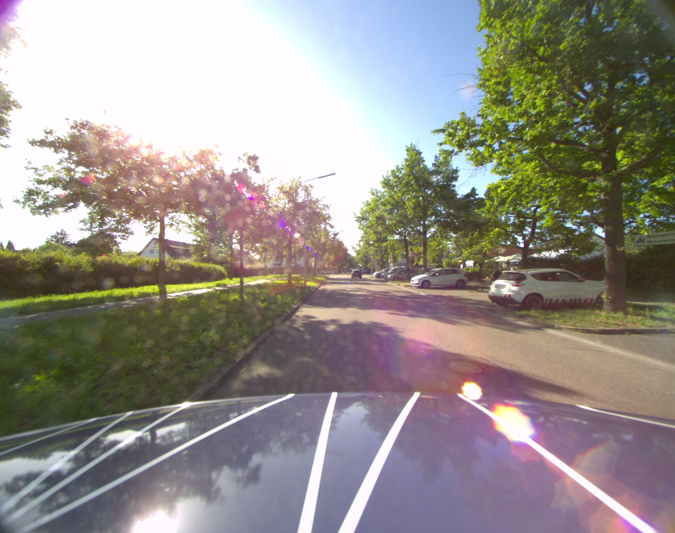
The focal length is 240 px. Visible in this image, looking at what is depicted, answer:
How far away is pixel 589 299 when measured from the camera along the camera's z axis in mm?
8680

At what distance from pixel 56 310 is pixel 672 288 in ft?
81.4

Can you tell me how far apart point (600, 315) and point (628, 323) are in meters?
0.74

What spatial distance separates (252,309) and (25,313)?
6.73m

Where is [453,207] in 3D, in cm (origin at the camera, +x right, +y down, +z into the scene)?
(965, -492, 2066)

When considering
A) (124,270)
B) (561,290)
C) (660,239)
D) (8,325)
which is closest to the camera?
(8,325)

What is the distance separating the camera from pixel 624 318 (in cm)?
686

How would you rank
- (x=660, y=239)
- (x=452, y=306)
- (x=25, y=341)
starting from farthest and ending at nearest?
(x=660, y=239), (x=452, y=306), (x=25, y=341)

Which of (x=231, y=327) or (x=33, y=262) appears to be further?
(x=33, y=262)

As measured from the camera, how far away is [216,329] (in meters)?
6.20

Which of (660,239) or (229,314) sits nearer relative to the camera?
(229,314)

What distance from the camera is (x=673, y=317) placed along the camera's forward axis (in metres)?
7.10

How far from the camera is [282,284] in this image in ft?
72.1

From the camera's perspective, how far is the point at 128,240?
13.0m

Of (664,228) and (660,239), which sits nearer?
(660,239)

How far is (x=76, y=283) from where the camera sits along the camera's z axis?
1428cm

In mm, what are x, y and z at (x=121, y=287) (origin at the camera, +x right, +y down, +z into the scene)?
(-15195, 1459, 16985)

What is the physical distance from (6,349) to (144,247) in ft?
307

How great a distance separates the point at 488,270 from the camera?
2819 cm

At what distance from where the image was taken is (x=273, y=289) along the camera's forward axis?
17.3m

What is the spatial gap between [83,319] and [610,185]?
623 inches

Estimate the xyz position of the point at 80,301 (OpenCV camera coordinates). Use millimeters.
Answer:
(-10585, 1443, 9914)

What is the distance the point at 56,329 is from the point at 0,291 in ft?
34.9
